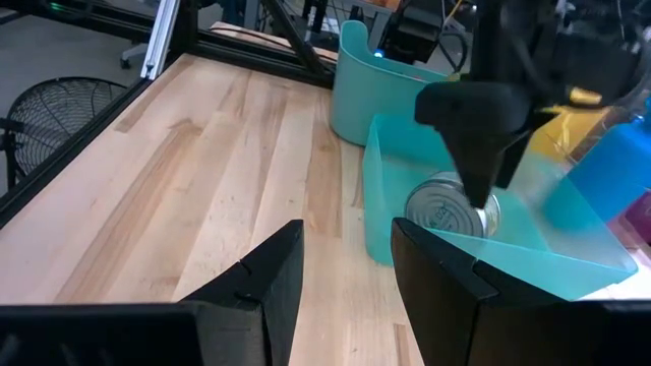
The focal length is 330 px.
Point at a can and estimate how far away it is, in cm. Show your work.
Location: (439, 209)
Edges: (410, 194), (500, 210)
Size in the image = √((500 - 410)² + (210 - 194)²) = 91 px
Real size ≈ 8.3 cm
Distance from the camera = focal length · real size / size in the image = 330 · 8.3 / 91 = 30.1 cm
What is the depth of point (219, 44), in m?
0.571
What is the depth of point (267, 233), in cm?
31.4
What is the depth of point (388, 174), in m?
0.435
